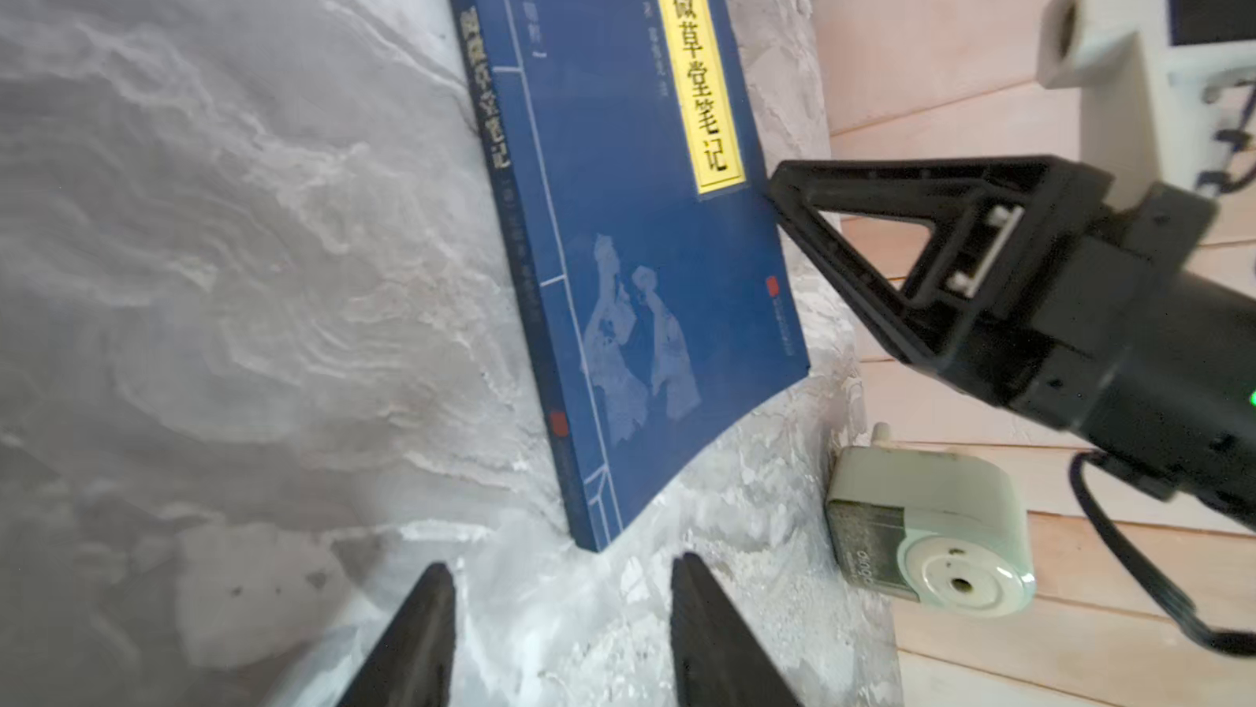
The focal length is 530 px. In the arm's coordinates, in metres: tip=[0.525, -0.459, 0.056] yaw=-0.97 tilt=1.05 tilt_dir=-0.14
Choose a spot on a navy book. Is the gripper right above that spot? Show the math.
Navy book: pixel (622, 153)
Going straight down, the gripper lands at: (460, 549)
Error right in the image ≈ 0.043 m
Error up in the image ≈ 0.097 m
Image right, in the arm's axes = (cos(yaw), sin(yaw)) = (cos(-0.97), sin(-0.97)) = (0.565, -0.825)
Image up, in the arm's axes = (-sin(yaw), cos(yaw)) = (0.825, 0.565)
Move = error right · image right + error up · image up = 0.043 · (0.565, -0.825) + 0.097 · (0.825, 0.565) = (0.104, 0.019) m
New position = tip + move = (0.525, -0.459) + (0.104, 0.019) = (0.629, -0.440) m
Length of the move = √(0.104² + 0.019²) = 0.106 m
Lined up (within 0.02 m)? 0.106 ≥ 0.02, so no
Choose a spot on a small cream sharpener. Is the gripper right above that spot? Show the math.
Small cream sharpener: pixel (922, 511)
Going straight down, the gripper lands at: (460, 549)
Error right in the image ≈ 0.259 m
Error up in the image ≈ -0.021 m (measured parallel to the ground, though from here the point appears above the landing spot)
Image right, in the arm's axes = (cos(yaw), sin(yaw)) = (cos(-0.97), sin(-0.97)) = (0.565, -0.825)
Image up, in the arm's axes = (-sin(yaw), cos(yaw)) = (0.825, 0.565)
Move = error right · image right + error up · image up = 0.259 · (0.565, -0.825) + (-0.021) · (0.825, 0.565) = (0.129, -0.226) m
New position = tip + move = (0.525, -0.459) + (0.129, -0.226) = (0.654, -0.685) m
Length of the move = √(0.129² + (-0.226)²) = 0.260 m
Lined up (within 0.02 m)? 0.260 ≥ 0.02, so no
